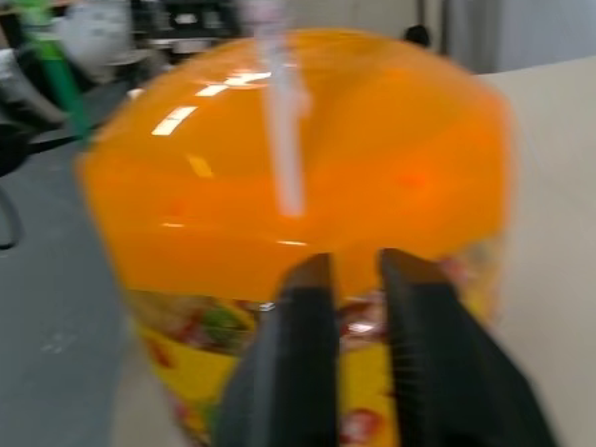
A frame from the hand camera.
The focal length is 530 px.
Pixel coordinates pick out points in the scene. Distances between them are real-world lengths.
* **the point at (330, 299)–the point at (325, 267) distance:** 1.2 cm
* **depth offset the point at (75, 20) relative to the point at (282, 204):** 27.0 cm
* **sensor-to-point at (330, 299) distance:** 7.5 cm
* **the point at (325, 267) or the point at (68, 40) in front:** the point at (325, 267)
